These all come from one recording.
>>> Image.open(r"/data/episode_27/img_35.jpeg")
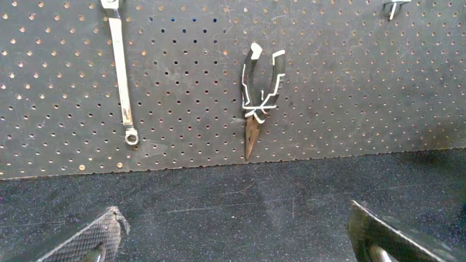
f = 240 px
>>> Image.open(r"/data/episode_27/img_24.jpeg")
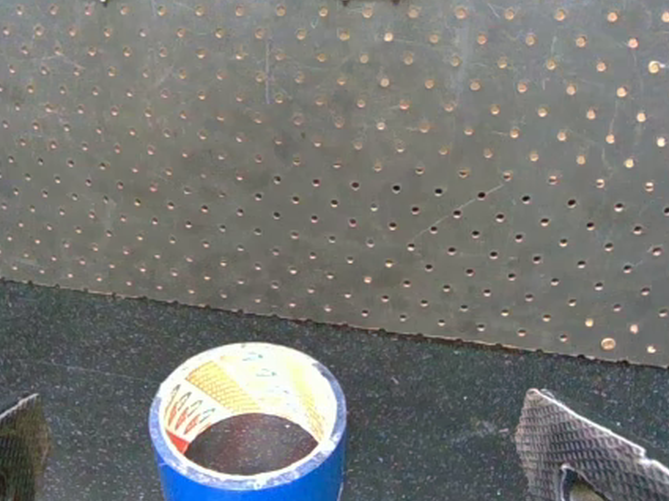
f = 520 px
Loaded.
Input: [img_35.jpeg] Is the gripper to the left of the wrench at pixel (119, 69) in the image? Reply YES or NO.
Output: NO.
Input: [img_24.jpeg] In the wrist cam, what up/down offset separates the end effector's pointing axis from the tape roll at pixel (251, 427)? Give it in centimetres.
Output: down by 15.8
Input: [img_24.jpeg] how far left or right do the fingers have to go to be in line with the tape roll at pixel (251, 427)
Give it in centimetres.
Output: left by 2.1
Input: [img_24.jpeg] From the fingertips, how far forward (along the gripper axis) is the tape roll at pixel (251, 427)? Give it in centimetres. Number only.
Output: 13.3
